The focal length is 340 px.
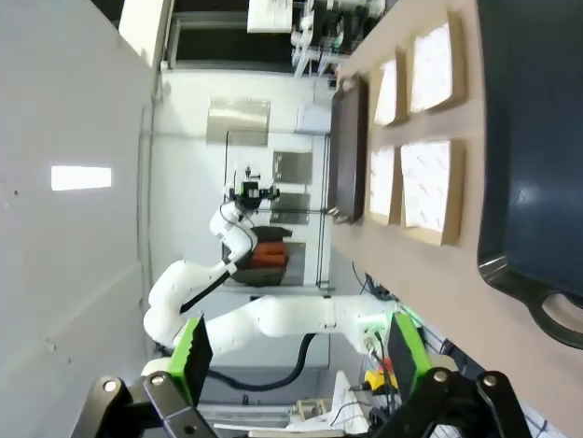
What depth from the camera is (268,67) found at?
4.413m

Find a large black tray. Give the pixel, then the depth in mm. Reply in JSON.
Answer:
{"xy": [533, 135], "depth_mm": 272}

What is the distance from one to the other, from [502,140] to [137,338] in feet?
15.134

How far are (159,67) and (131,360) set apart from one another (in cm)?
396.6

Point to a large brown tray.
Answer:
(350, 149)

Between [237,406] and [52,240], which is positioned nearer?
[52,240]

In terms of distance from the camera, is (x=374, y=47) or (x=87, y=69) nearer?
(x=374, y=47)

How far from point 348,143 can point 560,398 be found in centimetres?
82.2

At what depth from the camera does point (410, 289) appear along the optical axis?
0.559 metres

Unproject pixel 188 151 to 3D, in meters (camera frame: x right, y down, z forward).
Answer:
(-1.393, -0.917, 4.399)

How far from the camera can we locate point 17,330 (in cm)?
172.4

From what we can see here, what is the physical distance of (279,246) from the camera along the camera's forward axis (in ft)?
13.389

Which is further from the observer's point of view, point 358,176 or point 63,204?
point 63,204

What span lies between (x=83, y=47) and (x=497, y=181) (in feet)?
10.820

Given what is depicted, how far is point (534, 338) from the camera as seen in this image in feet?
0.872

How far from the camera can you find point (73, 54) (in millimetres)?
2233

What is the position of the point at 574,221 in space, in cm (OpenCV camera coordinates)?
(24.8, 0.1, 22.2)

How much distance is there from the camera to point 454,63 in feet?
1.289

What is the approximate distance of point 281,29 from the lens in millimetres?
3037
